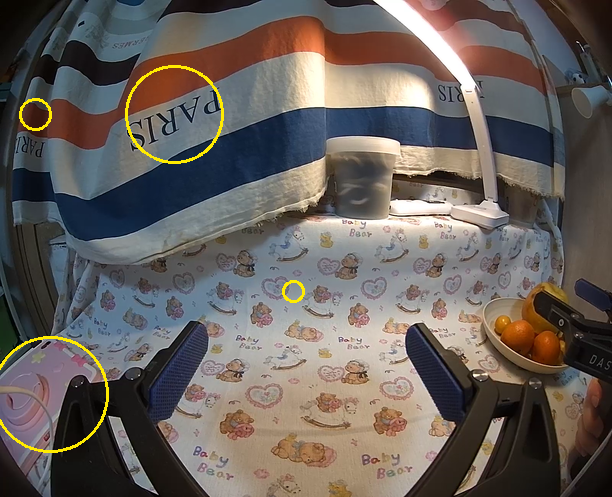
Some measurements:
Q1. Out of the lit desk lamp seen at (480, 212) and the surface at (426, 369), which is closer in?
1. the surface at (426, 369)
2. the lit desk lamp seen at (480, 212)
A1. 1

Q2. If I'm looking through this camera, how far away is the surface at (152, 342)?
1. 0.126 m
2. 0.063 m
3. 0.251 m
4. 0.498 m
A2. 3

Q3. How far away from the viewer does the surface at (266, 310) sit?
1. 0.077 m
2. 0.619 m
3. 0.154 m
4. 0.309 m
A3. 4

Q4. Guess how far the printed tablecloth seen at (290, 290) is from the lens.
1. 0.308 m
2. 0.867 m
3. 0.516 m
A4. 1

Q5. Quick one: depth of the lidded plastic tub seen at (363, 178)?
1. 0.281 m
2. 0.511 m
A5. 1

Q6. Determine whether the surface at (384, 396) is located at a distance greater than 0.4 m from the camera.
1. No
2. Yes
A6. 1

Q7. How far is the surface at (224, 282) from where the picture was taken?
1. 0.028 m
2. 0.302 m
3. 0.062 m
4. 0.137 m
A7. 2

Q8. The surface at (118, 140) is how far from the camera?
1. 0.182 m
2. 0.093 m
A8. 1

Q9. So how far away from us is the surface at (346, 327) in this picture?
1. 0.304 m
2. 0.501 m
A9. 1

